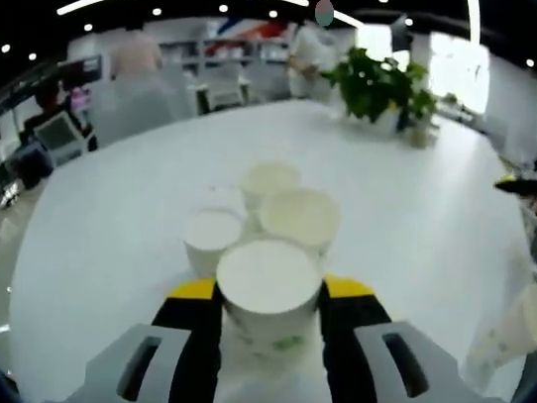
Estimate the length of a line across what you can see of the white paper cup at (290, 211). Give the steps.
Real span ~ 7.2 cm
Edges: (265, 200), (336, 231)
Span in the image = sqrt((336 - 265)**2 + (231 - 200)**2) = 77 px
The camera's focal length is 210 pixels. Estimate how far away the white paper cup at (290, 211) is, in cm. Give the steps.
Depth = focal length * real span / span in the image = 210 * 7.2 / 77 = 19.6 cm
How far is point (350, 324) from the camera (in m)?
0.060
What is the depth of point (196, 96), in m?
2.383
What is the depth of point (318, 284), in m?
0.088
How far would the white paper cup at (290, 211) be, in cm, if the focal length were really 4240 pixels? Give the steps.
Depth = focal length * real span / span in the image = 4240 * 7.2 / 77 = 396.5 cm
